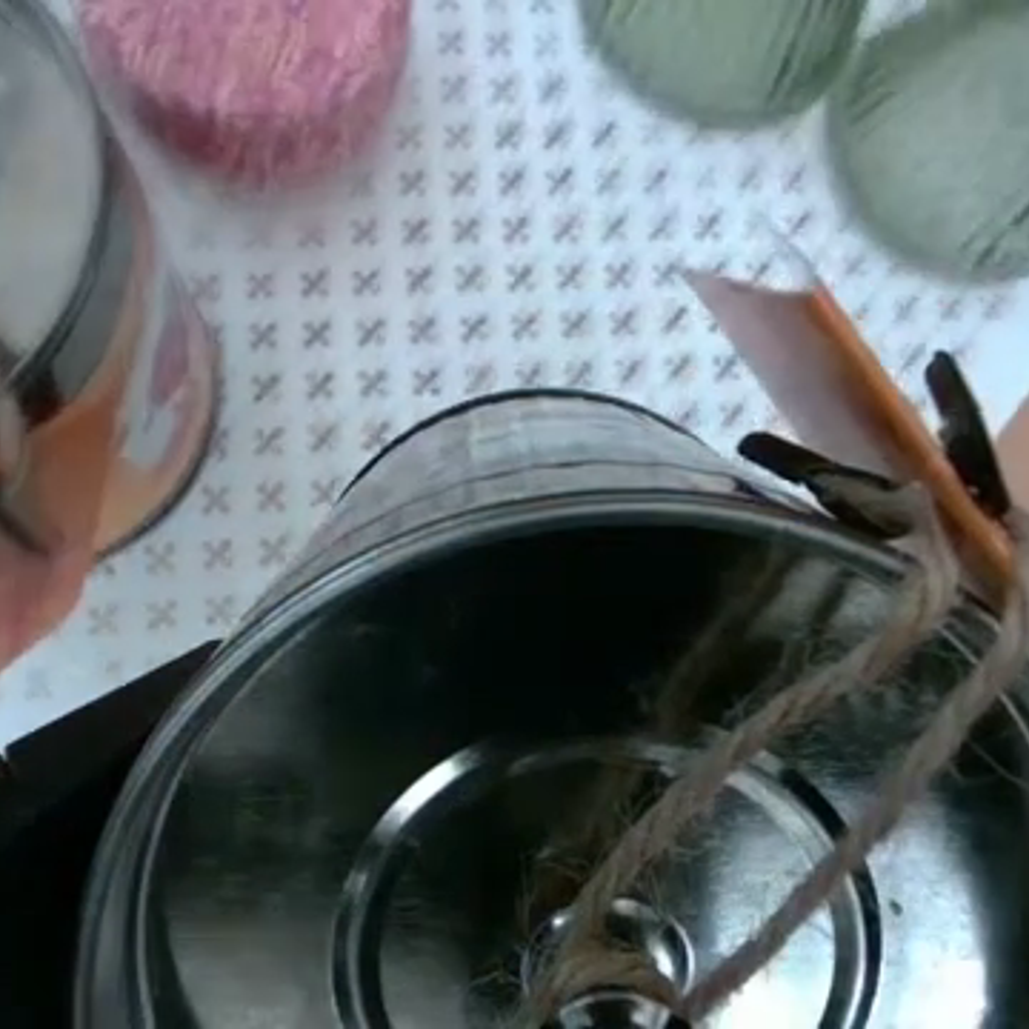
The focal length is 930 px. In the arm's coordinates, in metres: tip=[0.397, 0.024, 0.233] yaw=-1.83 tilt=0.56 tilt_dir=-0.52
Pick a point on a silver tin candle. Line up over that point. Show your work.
Silver tin candle: at (615, 713)
Where the gripper would land: (562, 685)
Offset right in the picture: about -0.004 m
Offset up in the picture: about -0.003 m
Picture right, in the arm's axes = (cos(yaw), sin(yaw)) = (cos(-1.83), sin(-1.83)) = (-0.256, -0.967)
Picture up, in the arm's axes = (-sin(yaw), cos(yaw)) = (0.967, -0.256)
Move = offset right * picture right + offset up * picture up = -0.004 * (-0.256, -0.967) + (-0.003) * (0.967, -0.256) = (-0.002, 0.005) m
New position = tip + move = (0.397, 0.024) + (-0.002, 0.005) = (0.395, 0.029) m
Length of the move = sqrt((-0.002)^2 + 0.005^2) = 0.005 m
Lined up to begin with (within 0.02 m)? 0.005 < 0.02, so yes
